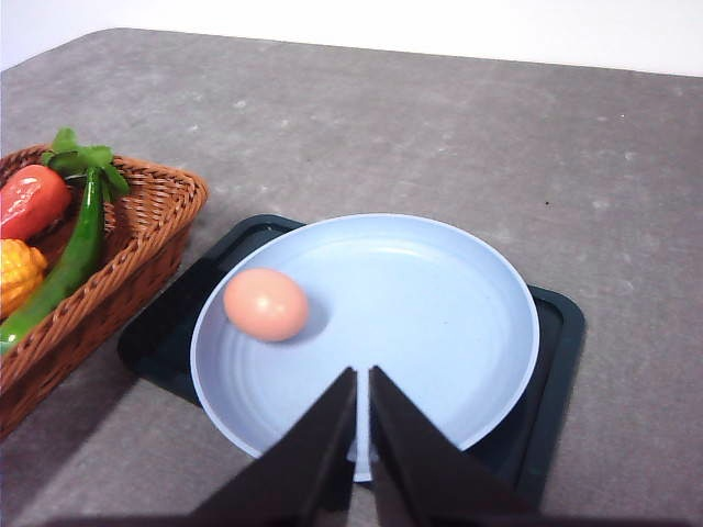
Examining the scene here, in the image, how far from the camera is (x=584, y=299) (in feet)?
1.082

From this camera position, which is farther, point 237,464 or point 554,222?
point 554,222

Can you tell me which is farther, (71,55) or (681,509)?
(71,55)

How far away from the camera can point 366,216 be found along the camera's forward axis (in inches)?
14.23

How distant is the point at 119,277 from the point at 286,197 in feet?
0.593

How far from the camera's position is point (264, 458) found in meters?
0.079

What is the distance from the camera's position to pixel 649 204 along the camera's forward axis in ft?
1.295

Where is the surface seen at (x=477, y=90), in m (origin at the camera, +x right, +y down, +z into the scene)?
(0.132, -0.196, 0.567)

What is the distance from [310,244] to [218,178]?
16.7cm

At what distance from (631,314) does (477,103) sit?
310 mm

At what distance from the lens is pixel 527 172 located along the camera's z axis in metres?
0.441

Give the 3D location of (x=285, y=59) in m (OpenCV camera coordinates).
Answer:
(-0.104, -0.277, 0.682)

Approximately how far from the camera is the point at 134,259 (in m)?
0.301

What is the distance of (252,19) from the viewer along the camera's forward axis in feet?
2.398

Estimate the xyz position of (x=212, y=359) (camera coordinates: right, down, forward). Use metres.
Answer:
(-0.087, 0.057, 0.291)

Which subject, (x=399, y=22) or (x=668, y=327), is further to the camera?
(x=399, y=22)

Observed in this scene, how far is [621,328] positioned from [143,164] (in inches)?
14.14

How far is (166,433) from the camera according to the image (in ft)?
0.928

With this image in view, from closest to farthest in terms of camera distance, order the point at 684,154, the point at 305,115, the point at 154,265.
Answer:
the point at 154,265 < the point at 684,154 < the point at 305,115

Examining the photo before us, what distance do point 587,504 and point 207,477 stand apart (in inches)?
7.46

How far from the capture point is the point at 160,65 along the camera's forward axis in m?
0.702

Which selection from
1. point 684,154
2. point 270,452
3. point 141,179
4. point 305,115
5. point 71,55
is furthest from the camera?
point 71,55

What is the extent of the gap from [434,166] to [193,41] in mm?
512
